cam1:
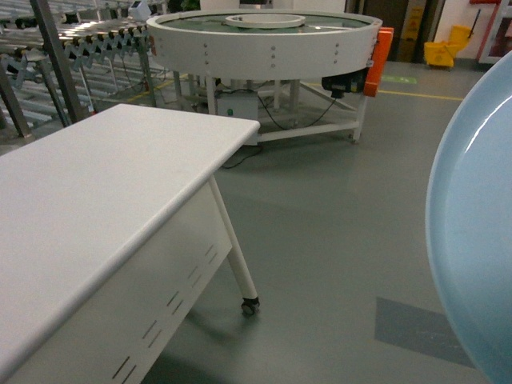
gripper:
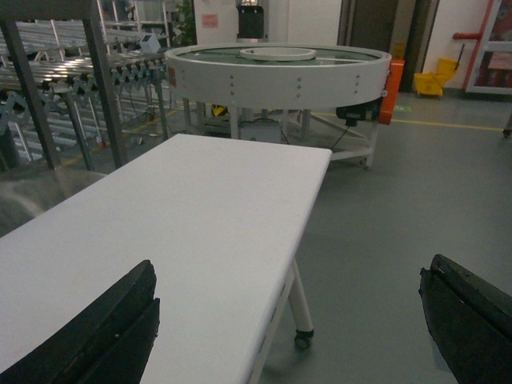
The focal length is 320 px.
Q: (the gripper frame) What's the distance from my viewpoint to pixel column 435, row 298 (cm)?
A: Judging by eye, pixel column 435, row 298 is 9.5 centimeters from the camera.
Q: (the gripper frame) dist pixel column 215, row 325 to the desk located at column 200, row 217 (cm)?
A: As the crow flies, pixel column 215, row 325 to the desk located at column 200, row 217 is 26.5 centimeters.
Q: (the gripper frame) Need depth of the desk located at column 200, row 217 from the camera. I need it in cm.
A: The distance between the lens and the desk located at column 200, row 217 is 62.4 centimeters.
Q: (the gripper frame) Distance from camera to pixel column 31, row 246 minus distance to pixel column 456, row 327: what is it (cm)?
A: The distance from the camera to pixel column 31, row 246 minus the distance to pixel column 456, row 327 comes out to 45.8 centimeters.
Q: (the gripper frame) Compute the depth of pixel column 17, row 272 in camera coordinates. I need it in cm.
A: The distance from the camera to pixel column 17, row 272 is 48.7 centimeters.
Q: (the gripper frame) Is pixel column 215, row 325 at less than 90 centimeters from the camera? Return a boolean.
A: true
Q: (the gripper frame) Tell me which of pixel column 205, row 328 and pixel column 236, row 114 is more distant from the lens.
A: Of the pair pixel column 205, row 328 and pixel column 236, row 114, the one farther out is pixel column 236, row 114.
